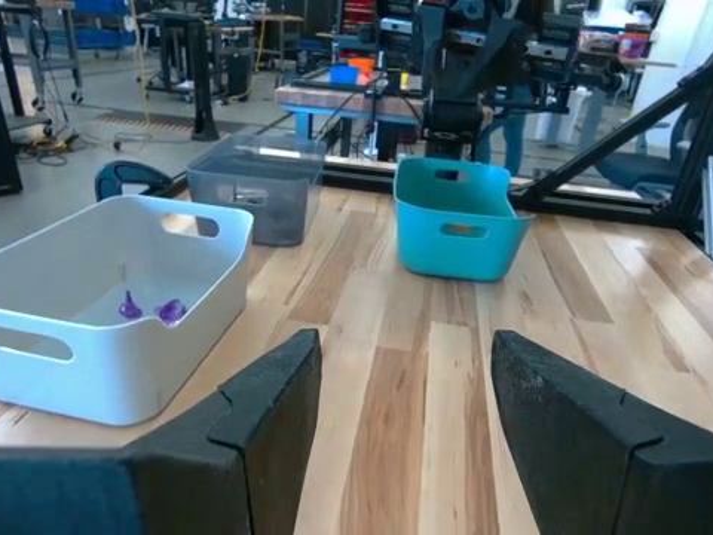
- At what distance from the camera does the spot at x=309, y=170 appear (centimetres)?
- 66.3 centimetres or so.
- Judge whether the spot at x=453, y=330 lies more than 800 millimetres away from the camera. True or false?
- false
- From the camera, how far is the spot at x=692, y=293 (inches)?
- It's 20.7 inches away.
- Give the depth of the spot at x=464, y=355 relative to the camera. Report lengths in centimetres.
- It's 40.0 centimetres away.
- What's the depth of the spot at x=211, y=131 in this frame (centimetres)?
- Approximately 440.8 centimetres.
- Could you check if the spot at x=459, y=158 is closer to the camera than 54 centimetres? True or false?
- false
